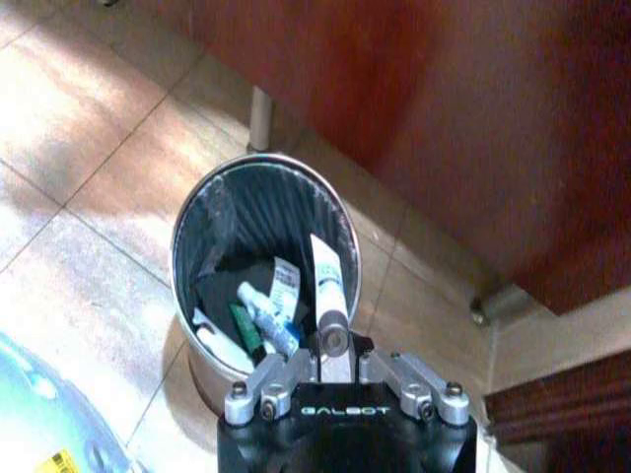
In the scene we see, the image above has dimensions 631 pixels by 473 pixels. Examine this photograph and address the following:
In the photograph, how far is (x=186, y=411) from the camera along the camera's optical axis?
0.532 metres

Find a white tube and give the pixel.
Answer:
(326, 282)

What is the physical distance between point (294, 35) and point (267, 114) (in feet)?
0.661

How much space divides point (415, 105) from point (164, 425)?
0.540 m

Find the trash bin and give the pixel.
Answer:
(198, 236)

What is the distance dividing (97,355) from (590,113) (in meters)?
0.747

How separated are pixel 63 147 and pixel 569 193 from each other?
2.900 ft

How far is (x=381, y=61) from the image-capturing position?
1.472 feet

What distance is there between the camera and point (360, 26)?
1.426 ft

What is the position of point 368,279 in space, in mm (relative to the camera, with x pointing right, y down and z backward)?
(112, 60, -720)

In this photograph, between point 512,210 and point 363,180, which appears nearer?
point 512,210

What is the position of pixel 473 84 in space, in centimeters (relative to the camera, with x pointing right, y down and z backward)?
(20.1, -15.4, -41.0)

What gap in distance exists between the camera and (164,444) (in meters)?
0.506

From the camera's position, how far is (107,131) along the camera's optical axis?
0.677 m

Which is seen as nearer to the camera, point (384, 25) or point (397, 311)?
point (384, 25)

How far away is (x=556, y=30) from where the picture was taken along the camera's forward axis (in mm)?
344

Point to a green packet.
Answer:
[244, 328]

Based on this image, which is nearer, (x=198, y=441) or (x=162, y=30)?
(x=198, y=441)

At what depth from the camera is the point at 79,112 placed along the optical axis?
2.214 feet

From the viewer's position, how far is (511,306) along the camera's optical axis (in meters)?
0.689
